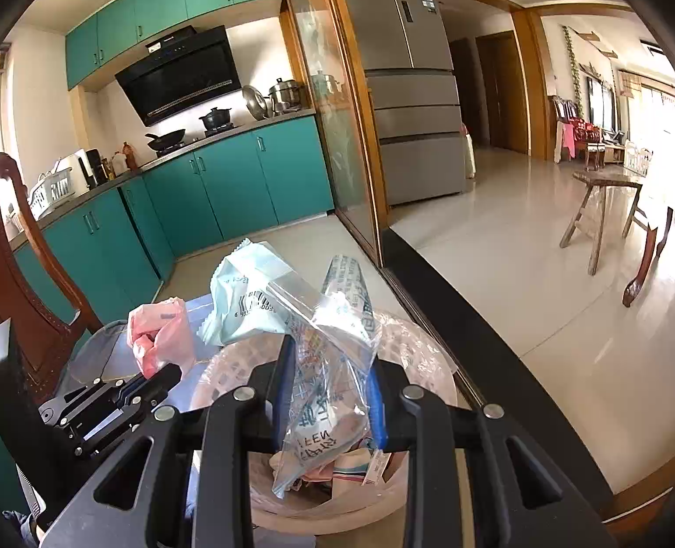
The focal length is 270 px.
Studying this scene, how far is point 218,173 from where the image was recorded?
1.601 m

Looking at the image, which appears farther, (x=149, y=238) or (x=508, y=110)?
(x=508, y=110)

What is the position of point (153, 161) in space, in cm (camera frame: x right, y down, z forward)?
(-125.9, -77.8, 141.8)

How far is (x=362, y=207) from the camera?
1.274m

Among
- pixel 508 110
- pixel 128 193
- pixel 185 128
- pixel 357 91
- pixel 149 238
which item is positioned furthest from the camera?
pixel 508 110

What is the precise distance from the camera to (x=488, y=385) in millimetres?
635

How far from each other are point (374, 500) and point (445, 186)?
208.9cm

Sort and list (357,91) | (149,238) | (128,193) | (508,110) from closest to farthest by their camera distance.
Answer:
(357,91) → (128,193) → (149,238) → (508,110)

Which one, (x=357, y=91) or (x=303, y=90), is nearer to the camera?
(x=357, y=91)

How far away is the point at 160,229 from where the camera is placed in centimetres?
161.6

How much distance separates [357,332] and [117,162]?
2.448m

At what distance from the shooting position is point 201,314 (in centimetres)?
46.9

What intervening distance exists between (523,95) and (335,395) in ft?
15.148

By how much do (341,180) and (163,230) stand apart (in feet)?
4.337

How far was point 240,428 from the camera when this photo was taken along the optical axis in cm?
6.4

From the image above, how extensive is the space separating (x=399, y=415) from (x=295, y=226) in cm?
190.7

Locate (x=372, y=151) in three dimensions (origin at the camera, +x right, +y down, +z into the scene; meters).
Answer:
(0.143, -0.495, 1.007)

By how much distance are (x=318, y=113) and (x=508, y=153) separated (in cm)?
320.9

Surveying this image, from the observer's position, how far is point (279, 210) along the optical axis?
1.849m

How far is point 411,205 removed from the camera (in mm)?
1895

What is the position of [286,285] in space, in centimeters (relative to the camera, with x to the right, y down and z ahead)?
(-2.6, 0.6, 13.6)

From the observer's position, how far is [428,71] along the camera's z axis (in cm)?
140.3

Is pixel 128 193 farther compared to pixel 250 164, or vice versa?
pixel 250 164
